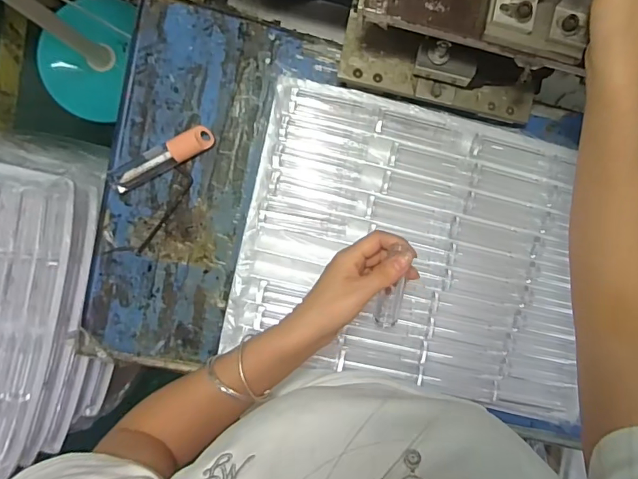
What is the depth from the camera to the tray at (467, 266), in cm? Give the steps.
Opposite edges: (246, 218), (570, 289)
Actual size across the view ≈ 35.8 cm
Size in the image = √((570 - 246)² + (289 - 218)²) = 332 px
Focal length ≈ 450 px
Depth = focal length · actual size / size in the image = 450 · 35.8 / 332 = 48.5 cm
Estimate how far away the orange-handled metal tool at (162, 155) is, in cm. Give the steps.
Opposite edges: (112, 185), (211, 131)
Actual size across the view ≈ 11.9 cm
Size in the image = √((211 - 112)² + (185 - 131)²) = 113 px
Depth = focal length · actual size / size in the image = 450 · 11.9 / 113 = 47.4 cm
